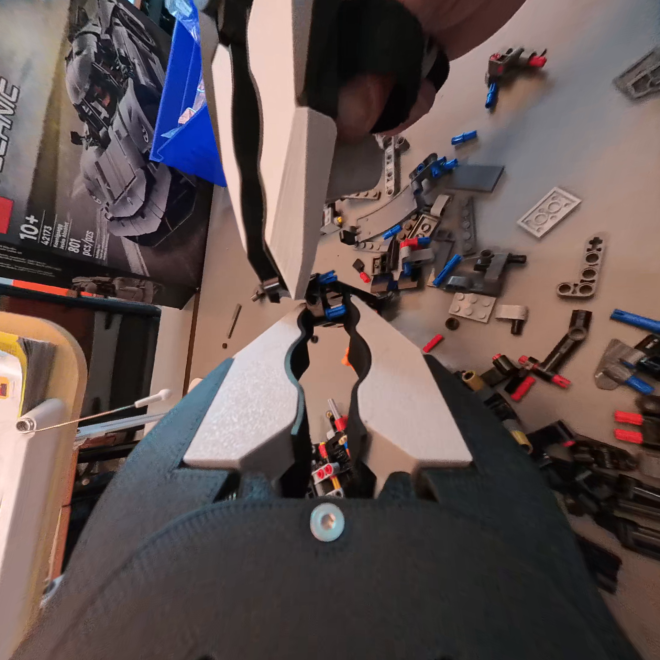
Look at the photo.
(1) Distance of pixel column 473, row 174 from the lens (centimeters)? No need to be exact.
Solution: Approx. 19 centimeters.
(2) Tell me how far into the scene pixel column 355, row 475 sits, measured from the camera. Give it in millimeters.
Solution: Approx. 188 millimeters.
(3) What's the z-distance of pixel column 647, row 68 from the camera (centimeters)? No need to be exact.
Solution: Approx. 14 centimeters.
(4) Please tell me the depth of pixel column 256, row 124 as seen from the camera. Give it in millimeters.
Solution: Approx. 114 millimeters.
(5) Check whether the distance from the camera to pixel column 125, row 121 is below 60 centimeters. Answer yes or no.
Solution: Yes.
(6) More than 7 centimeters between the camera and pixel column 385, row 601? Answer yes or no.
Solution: No.
